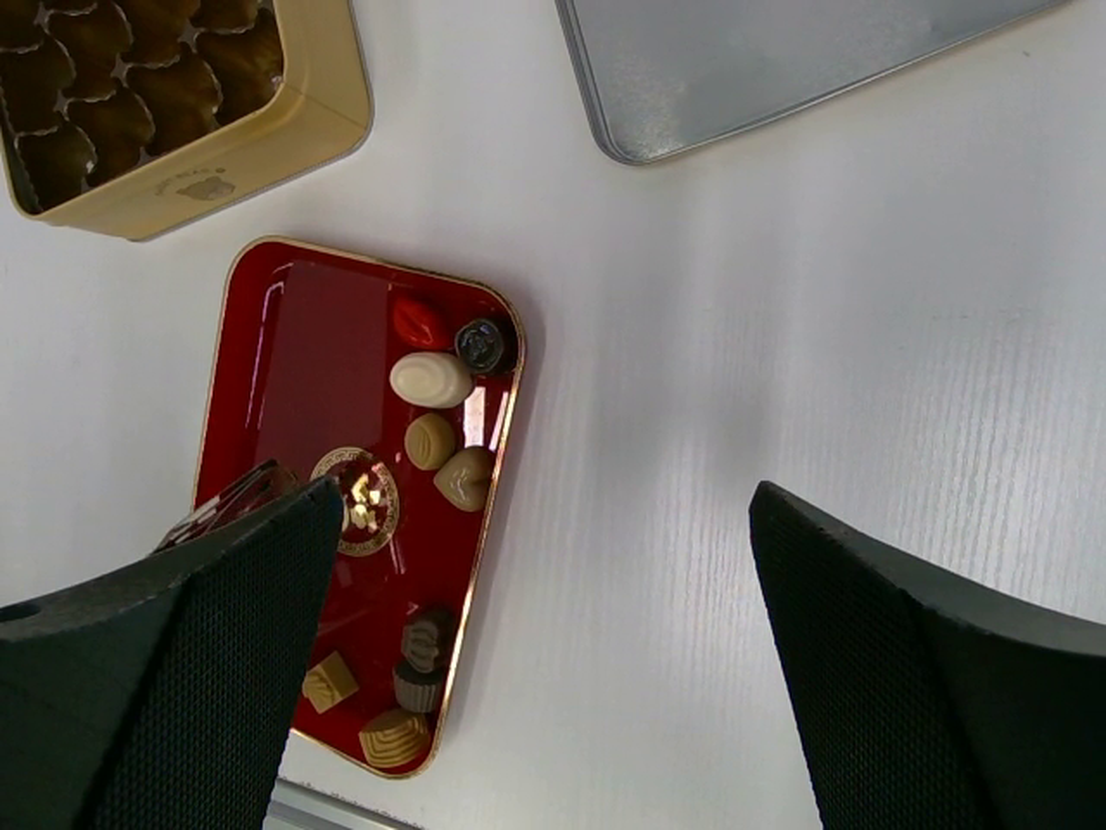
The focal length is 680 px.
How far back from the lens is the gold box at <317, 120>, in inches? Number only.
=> 11.6
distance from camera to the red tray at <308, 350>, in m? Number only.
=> 0.343
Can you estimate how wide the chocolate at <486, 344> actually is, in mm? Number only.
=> 27
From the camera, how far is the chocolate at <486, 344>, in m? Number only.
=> 0.293
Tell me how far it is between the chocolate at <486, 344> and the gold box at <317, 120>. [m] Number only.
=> 0.124
